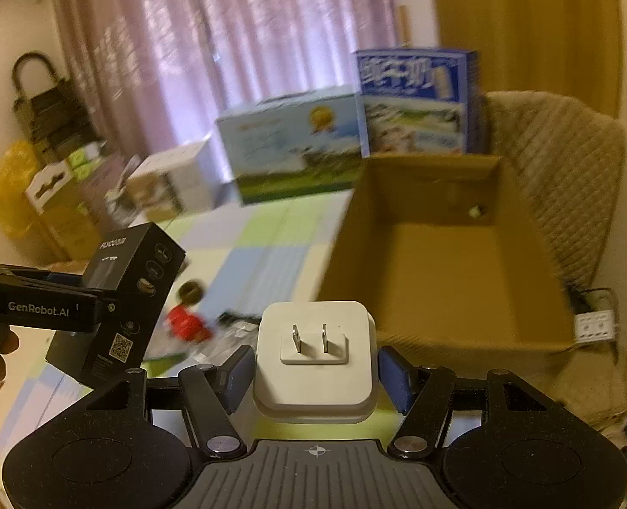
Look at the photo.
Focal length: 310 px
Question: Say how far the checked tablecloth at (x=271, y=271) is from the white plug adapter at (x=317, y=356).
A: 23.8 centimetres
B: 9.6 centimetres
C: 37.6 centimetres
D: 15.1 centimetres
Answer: C

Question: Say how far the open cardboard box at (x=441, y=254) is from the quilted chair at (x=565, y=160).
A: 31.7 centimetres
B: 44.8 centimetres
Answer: B

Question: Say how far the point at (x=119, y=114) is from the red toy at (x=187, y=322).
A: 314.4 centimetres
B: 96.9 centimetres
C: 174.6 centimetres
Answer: C

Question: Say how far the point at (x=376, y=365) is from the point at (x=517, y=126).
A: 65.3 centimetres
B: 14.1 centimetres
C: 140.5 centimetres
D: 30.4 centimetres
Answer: A

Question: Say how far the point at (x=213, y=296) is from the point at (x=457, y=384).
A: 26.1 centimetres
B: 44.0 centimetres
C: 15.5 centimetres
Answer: B

